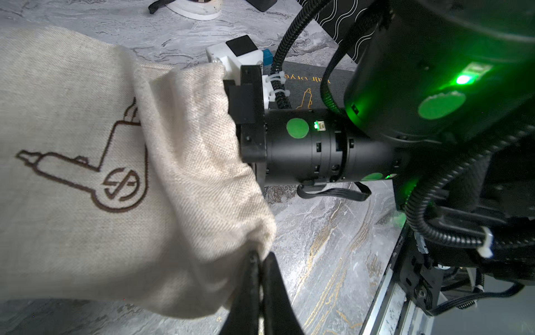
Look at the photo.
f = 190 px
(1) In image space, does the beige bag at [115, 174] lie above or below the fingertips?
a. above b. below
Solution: a.
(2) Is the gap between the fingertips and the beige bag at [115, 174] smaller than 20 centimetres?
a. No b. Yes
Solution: b.
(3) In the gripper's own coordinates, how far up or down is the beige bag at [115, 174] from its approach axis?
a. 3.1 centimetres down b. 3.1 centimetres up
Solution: b.
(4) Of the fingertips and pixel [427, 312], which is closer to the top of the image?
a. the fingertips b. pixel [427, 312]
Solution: a.
